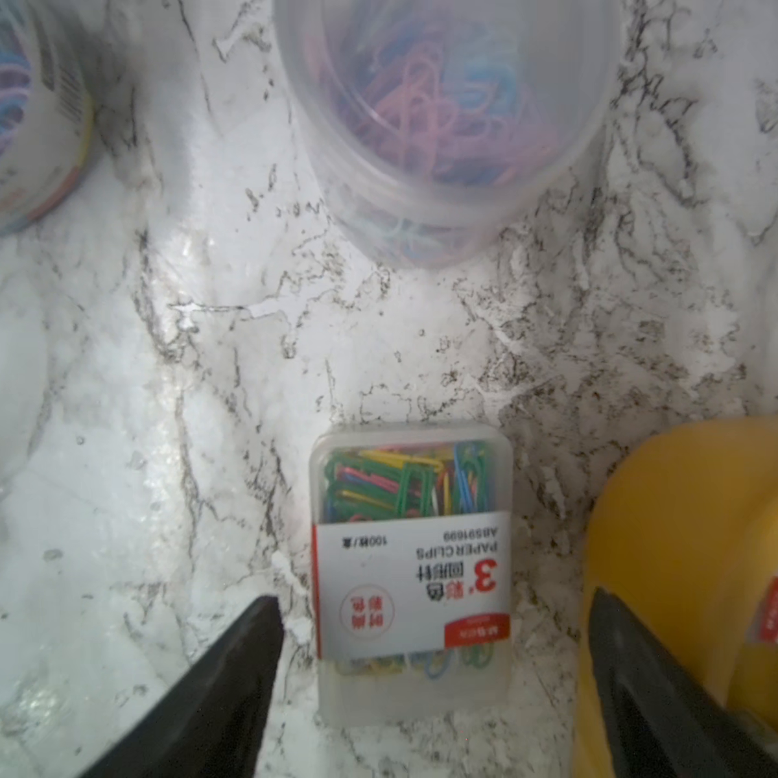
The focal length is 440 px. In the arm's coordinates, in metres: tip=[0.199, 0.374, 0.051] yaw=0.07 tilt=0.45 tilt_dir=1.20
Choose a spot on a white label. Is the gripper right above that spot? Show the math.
White label: pixel (412, 579)
Spot straight below the gripper: (429, 590)
Offset right in the picture ≈ -0.004 m
Offset up in the picture ≈ 0.003 m
Picture right, in the arm's axes = (cos(yaw), sin(yaw)) = (cos(0.07), sin(0.07)) = (0.998, 0.070)
Picture up, in the arm's axes = (-sin(yaw), cos(yaw)) = (-0.070, 0.998)
Move = offset right * picture right + offset up * picture up = -0.004 * (0.998, 0.070) + 0.003 * (-0.070, 0.998) = (-0.004, 0.003) m
New position = tip + move = (0.199, 0.374) + (-0.004, 0.003) = (0.195, 0.377) m
Distance to move = sqrt((-0.004)^2 + 0.003^2) = 0.005 m
Lined up (within 0.02 m)? 0.005 < 0.02, so yes
